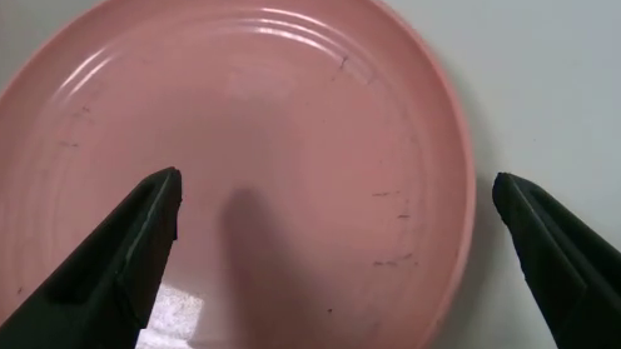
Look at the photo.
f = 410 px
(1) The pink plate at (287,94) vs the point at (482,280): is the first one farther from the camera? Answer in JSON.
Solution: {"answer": true}
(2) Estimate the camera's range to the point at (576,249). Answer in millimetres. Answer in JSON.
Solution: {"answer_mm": 87}
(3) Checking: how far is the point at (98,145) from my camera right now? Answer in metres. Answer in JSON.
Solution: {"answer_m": 0.170}
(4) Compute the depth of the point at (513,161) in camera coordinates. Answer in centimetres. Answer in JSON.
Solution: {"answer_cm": 15.0}
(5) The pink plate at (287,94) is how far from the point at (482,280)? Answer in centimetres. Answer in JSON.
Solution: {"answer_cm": 10.1}
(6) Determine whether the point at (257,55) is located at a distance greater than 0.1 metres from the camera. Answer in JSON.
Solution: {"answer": true}
